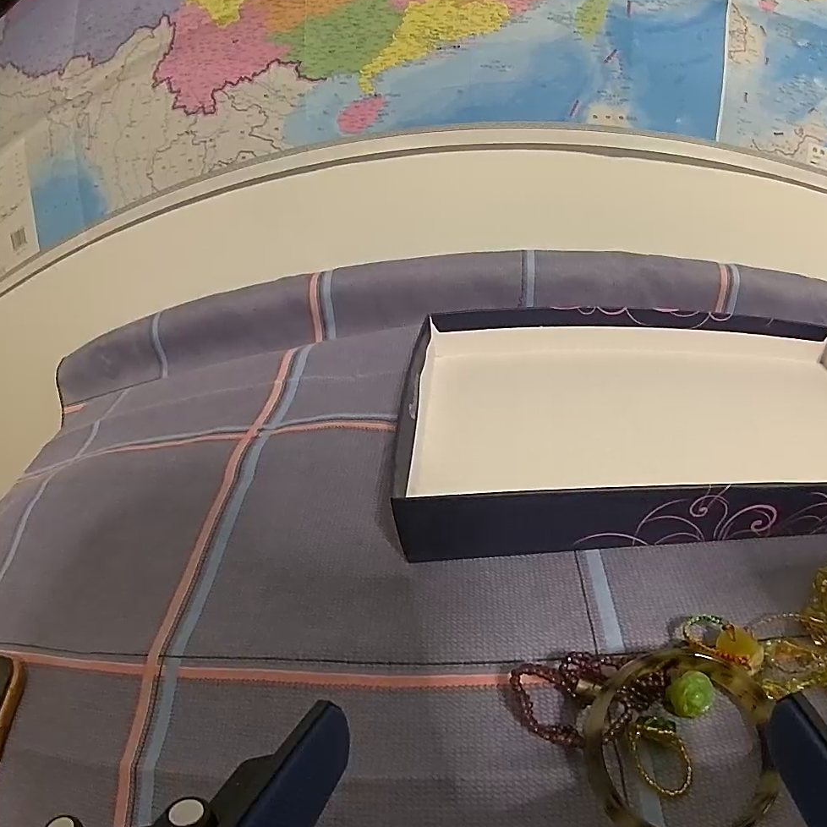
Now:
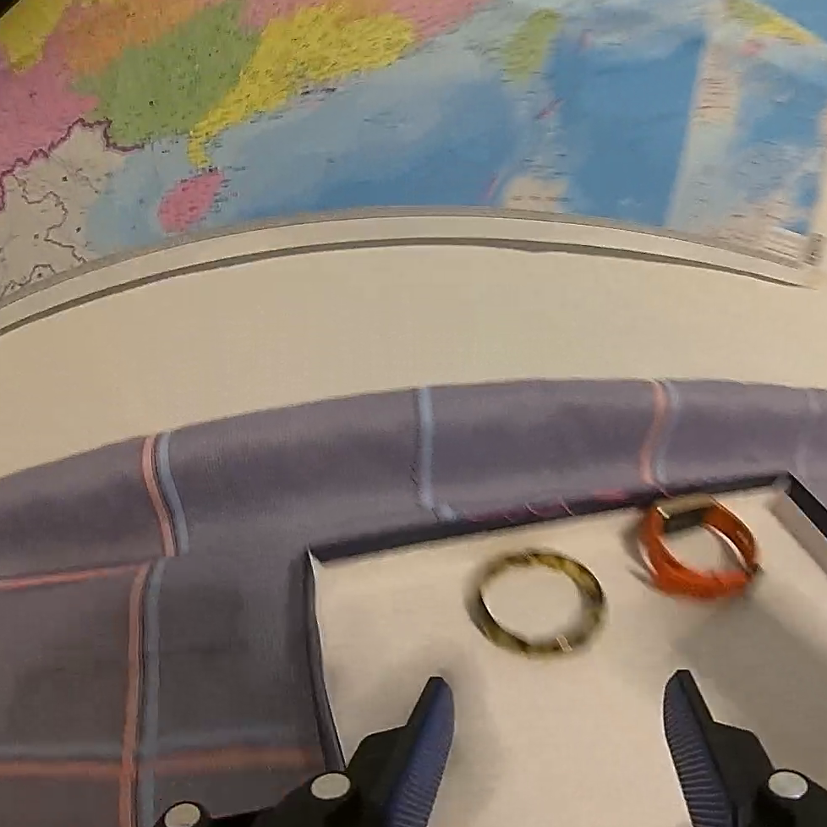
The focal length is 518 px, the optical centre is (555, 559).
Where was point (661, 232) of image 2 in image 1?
[715, 144]
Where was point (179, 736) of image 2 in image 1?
[300, 419]
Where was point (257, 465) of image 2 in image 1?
[399, 293]
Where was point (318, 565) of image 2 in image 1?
[435, 330]
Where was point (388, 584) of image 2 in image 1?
[483, 352]
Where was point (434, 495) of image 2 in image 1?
hidden
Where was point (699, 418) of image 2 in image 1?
[761, 296]
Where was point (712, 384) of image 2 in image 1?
[774, 273]
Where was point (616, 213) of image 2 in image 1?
[673, 129]
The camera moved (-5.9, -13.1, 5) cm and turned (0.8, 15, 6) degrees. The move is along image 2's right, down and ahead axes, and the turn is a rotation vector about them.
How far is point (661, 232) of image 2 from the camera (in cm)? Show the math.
Same point in image 1: (715, 144)
Lens distortion: too large to triangulate
Estimated depth ≈ 27.8 cm
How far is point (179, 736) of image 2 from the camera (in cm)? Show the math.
Same point in image 1: (300, 419)
Lens distortion: too large to triangulate
Estimated depth ≈ 16.5 cm
